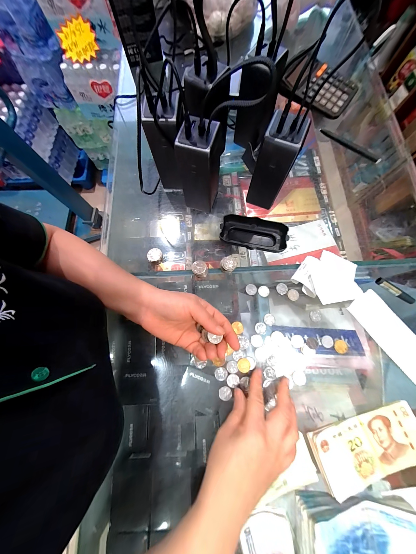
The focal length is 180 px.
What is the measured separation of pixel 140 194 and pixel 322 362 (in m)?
0.64

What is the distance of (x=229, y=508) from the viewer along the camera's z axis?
178 mm

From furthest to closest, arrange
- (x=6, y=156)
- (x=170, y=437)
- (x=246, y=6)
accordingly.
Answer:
(x=6, y=156) → (x=246, y=6) → (x=170, y=437)

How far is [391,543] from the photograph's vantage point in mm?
219

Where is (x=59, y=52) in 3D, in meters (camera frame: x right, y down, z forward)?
(-0.678, -1.026, 0.843)

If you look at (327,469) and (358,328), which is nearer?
(327,469)

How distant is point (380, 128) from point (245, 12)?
1371 millimetres

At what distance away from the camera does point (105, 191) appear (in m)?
1.51

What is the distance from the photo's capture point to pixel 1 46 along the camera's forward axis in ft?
3.26

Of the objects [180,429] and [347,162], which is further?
[347,162]

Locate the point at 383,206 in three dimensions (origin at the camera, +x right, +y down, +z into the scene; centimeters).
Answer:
(113.7, -45.7, 119.5)

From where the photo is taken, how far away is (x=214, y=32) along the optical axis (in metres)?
0.42

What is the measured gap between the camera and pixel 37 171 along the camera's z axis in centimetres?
86.7

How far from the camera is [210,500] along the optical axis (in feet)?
0.60

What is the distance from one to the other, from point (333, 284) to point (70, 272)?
1.321 ft

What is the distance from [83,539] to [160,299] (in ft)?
1.11

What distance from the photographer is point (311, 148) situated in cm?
59.4

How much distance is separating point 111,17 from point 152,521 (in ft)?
5.22

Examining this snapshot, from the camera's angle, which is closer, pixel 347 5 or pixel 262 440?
pixel 262 440

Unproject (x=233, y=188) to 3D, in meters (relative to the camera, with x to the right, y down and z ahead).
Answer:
(0.079, -0.277, 0.575)

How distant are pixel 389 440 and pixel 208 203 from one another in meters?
0.44

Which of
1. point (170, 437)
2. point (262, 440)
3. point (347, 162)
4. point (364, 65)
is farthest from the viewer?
point (347, 162)

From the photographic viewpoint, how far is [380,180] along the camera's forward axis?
118.1 centimetres
